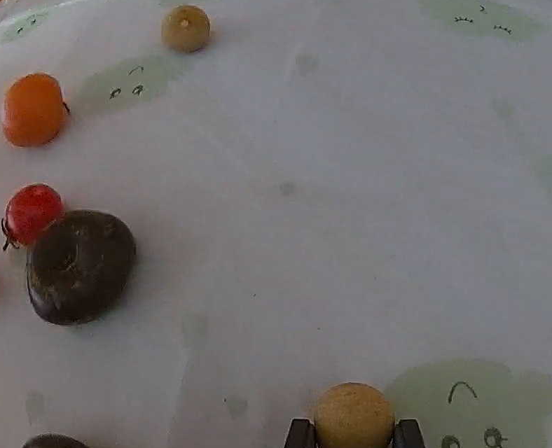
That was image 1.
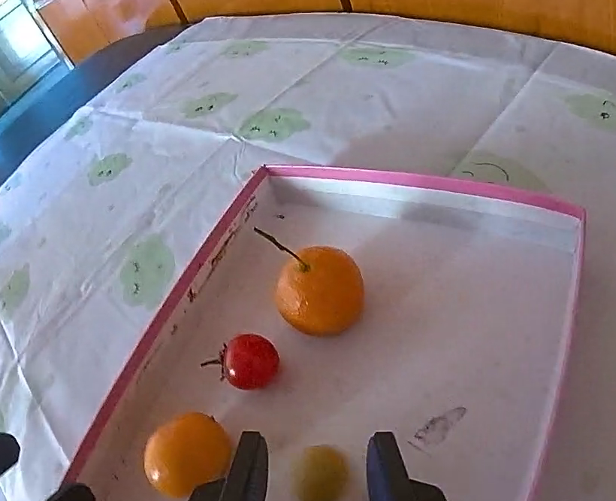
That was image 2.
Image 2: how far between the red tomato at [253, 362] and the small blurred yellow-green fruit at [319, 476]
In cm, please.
5.8 cm.
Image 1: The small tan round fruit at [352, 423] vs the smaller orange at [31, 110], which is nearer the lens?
The small tan round fruit.
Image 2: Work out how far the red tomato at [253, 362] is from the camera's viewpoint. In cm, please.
19.7 cm.
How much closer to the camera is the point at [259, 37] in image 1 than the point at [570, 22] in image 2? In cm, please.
12.5 cm.
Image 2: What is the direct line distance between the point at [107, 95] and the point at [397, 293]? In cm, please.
54.8 cm.
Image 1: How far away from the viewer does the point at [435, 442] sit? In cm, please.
11.0 cm.
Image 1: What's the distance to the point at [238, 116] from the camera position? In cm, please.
18.6 cm.
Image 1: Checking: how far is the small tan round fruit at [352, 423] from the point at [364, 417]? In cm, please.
0.3 cm.
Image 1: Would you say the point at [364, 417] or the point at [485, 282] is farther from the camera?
The point at [485, 282].
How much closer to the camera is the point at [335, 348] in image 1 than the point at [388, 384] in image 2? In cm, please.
6.0 cm.
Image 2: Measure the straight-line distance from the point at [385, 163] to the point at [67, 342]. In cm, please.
24.1 cm.
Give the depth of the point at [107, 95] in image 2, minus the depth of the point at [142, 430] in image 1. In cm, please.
45.8 cm.
